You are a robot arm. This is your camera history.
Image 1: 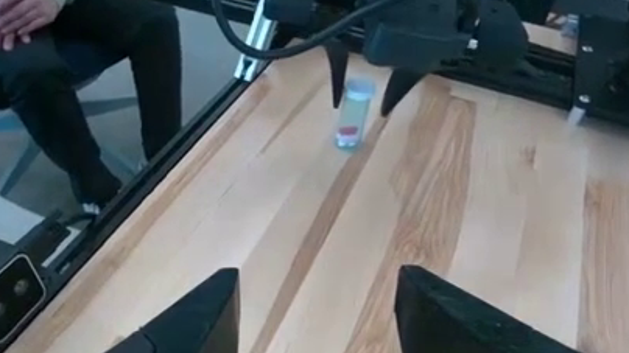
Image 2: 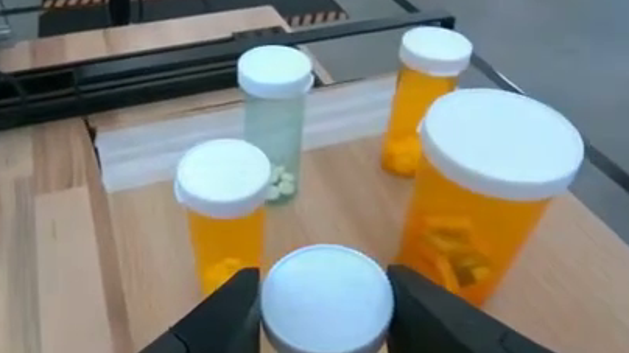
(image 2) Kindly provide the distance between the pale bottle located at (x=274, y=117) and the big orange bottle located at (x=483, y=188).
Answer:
3 in
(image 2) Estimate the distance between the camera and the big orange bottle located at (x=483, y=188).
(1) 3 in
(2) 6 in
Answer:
(2) 6 in
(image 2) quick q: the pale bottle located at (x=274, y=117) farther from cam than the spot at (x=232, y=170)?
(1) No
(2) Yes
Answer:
(2) Yes
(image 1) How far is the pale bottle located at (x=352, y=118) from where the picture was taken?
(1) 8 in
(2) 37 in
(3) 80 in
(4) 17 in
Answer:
(4) 17 in
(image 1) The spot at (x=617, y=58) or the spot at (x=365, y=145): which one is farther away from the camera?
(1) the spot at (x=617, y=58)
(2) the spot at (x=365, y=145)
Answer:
(1) the spot at (x=617, y=58)
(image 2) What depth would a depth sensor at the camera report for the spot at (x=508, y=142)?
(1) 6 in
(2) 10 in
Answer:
(1) 6 in
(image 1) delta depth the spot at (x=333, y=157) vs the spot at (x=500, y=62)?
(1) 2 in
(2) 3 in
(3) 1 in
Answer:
(2) 3 in
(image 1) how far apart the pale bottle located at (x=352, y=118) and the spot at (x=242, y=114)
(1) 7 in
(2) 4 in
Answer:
(2) 4 in
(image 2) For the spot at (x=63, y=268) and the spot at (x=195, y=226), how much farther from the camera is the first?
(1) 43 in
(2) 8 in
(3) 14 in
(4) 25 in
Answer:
(2) 8 in
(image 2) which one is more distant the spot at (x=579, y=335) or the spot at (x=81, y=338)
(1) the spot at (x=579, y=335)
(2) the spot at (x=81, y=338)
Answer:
(2) the spot at (x=81, y=338)
